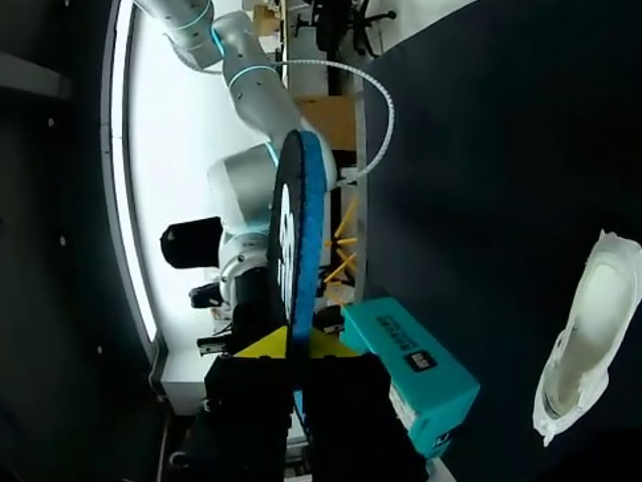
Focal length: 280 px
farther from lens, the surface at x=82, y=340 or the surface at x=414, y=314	the surface at x=82, y=340
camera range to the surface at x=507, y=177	1.2 feet
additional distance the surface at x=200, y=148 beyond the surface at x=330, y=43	3.0 feet
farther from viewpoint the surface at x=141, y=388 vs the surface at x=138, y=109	the surface at x=141, y=388
